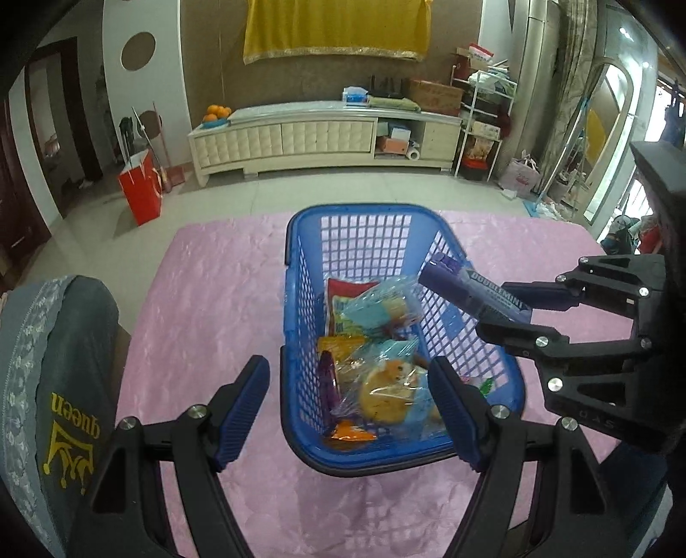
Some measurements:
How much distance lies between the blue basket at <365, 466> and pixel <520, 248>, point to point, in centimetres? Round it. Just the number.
53
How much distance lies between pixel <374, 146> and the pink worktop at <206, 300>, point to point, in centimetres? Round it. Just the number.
145
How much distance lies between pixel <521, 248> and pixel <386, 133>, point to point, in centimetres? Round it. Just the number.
130
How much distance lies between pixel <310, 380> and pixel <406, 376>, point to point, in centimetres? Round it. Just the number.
8
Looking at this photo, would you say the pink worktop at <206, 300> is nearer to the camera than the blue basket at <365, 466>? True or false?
false
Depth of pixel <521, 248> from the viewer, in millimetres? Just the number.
466
